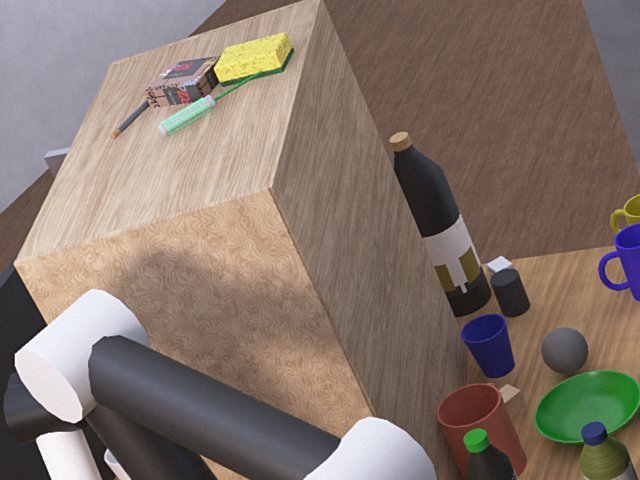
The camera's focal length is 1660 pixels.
Does the screwdriver located at 194,111 appear closer to the camera than pixel 462,259 in this picture? Answer yes or no. Answer: yes
Q: distance between the box located at 183,82 and the bowl located at 587,405? Answer: 72 centimetres
At what distance from the camera does pixel 260,7 appear? Answer: 687 centimetres
Would you say the box located at 183,82 sits under 430 centimetres away from the camera? Answer yes or no. Answer: yes
Camera-to-bowl located at 587,405 range? Answer: 230 centimetres
